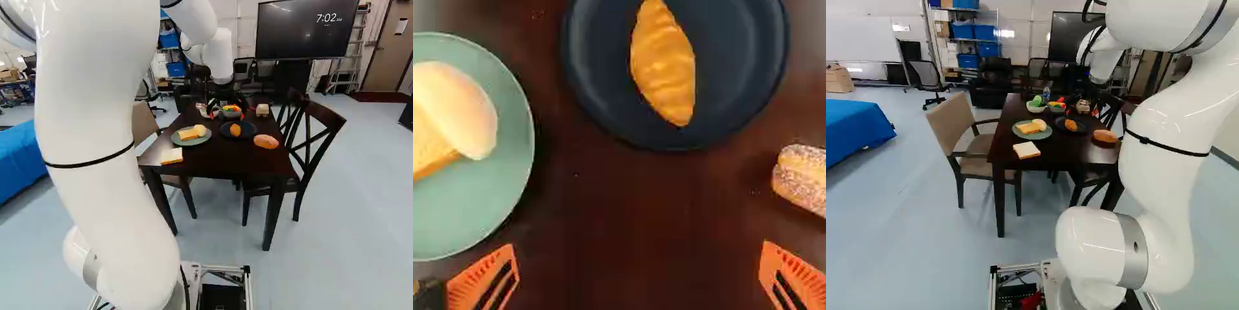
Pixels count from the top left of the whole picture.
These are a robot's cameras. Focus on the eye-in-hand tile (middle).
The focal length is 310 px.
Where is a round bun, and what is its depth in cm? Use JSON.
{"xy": [453, 106], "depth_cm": 30.7}
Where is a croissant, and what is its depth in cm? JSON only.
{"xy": [663, 60], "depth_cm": 31.9}
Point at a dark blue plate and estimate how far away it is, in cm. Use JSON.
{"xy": [738, 74], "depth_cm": 36.2}
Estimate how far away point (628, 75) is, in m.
0.36
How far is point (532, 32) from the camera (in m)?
0.37
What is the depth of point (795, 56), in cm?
36.5
